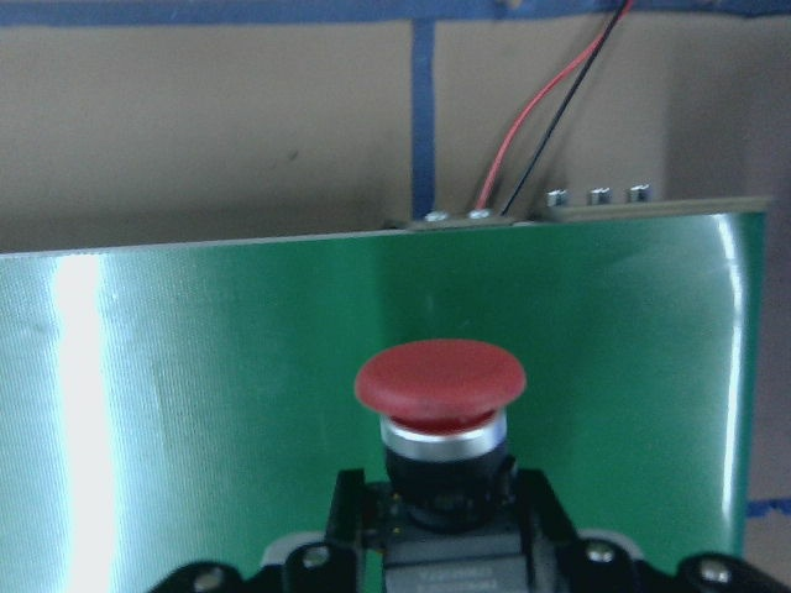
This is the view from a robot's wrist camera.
In the real world, how wide is the red-capped button?
~4.3cm

Please tell me the depth of the red-capped button as seen from the camera.
~13.9cm

